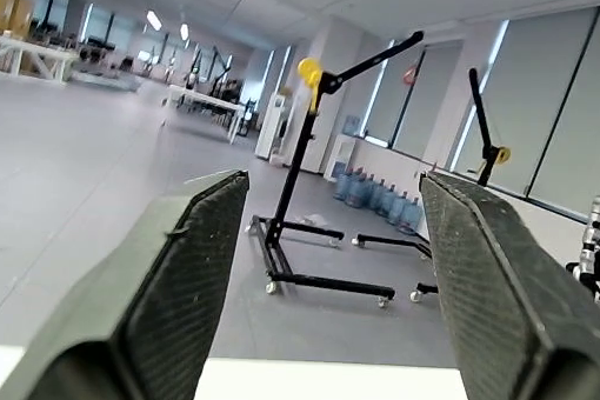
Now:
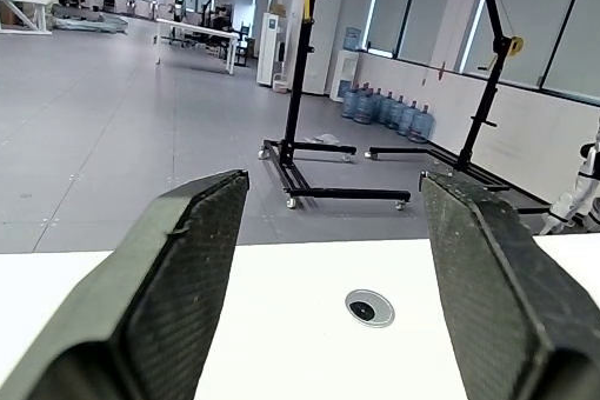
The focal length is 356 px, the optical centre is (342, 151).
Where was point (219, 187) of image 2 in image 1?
on the gripper
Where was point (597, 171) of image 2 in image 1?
hidden
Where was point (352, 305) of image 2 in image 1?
out of view
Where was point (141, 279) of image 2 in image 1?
on the gripper
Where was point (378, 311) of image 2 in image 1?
out of view
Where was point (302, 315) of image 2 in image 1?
out of view
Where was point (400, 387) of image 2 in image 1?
out of view
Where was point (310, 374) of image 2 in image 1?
out of view
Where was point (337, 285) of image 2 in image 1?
out of view
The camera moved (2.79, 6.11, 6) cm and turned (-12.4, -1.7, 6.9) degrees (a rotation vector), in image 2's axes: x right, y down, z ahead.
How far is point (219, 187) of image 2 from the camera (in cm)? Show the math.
Same point in image 1: it moves with the camera, so can't triangulate
Depth: about 8.2 cm
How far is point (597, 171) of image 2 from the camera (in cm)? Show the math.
Same point in image 1: hidden, so can't triangulate
Depth: about 191.5 cm
